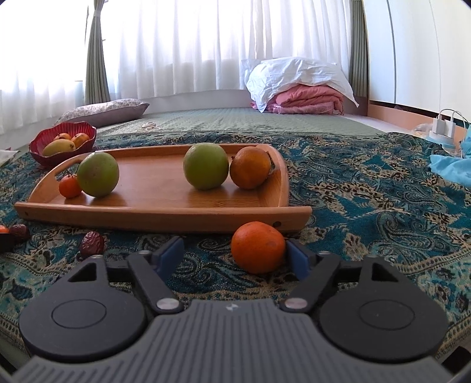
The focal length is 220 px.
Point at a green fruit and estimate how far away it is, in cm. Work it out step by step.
Position in the image: (205, 161)
Opposite edges: (206, 143), (206, 189)
Size in the image = 189 - 143 = 46 px
Actual size: about 5.5 cm
Depth = focal length * actual size / size in the image = 220 * 5.5 / 46 = 26.3 cm
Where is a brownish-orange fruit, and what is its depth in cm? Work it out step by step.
Position in the image: (257, 245)
Opposite edges: (230, 247), (285, 247)
Size in the image = 285 - 230 = 55 px
Actual size: about 3.8 cm
Depth = focal length * actual size / size in the image = 220 * 3.8 / 55 = 15.2 cm
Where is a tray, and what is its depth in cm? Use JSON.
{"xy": [152, 197], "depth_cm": 25.4}
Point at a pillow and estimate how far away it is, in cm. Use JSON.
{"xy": [126, 109], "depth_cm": 124.4}
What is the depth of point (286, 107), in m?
1.271
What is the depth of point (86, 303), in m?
0.049
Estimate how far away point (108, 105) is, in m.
1.213
